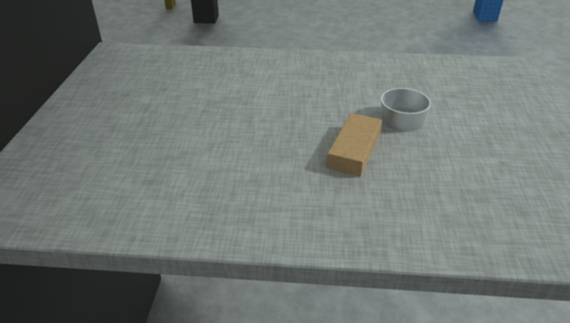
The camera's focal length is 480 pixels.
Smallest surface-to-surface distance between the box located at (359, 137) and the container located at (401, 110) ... 0.7 in
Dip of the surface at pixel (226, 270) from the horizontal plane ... 90°
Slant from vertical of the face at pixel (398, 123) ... 8°
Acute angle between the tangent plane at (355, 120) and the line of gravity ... 90°
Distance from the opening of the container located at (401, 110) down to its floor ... 1.2 in
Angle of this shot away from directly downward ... 52°
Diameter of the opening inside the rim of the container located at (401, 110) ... 2.7 in
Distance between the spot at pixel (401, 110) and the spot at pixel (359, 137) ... 5.2 in
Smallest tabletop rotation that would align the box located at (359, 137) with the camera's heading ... 22°
